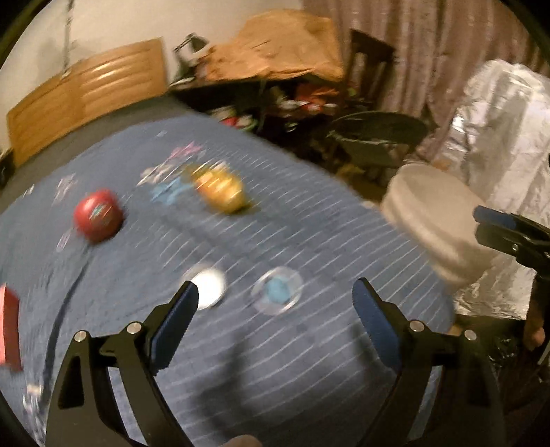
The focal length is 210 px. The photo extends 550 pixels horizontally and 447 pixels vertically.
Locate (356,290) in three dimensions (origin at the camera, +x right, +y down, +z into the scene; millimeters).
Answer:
(43, 35, 104)

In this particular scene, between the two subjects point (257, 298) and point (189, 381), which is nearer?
point (189, 381)

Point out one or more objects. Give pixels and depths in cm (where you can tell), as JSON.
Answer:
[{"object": "red round packet", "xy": [97, 213], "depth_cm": 20.4}, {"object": "white lid", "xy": [209, 288], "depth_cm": 17.7}, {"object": "blue bedspread", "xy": [292, 345], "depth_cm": 14.0}, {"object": "white bucket", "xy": [430, 220], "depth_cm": 22.1}, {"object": "silvery sheet", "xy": [500, 136]}, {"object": "red box", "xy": [8, 326]}]

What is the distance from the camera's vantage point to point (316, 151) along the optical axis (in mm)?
1438

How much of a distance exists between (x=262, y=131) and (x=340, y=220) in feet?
3.652

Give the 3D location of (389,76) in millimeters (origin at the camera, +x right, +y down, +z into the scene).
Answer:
(675, -879, 909)

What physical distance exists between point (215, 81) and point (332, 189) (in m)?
1.218

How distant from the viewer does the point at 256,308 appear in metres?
0.162

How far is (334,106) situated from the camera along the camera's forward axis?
3.739 feet

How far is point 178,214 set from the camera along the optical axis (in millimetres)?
249

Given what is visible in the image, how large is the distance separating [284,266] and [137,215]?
217mm

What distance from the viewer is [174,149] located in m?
0.413

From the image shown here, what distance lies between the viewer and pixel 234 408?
105mm

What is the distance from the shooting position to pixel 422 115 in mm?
890

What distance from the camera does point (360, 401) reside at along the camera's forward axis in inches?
4.07

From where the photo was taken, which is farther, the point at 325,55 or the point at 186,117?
the point at 325,55

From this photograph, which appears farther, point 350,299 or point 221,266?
point 221,266

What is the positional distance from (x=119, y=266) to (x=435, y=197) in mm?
559
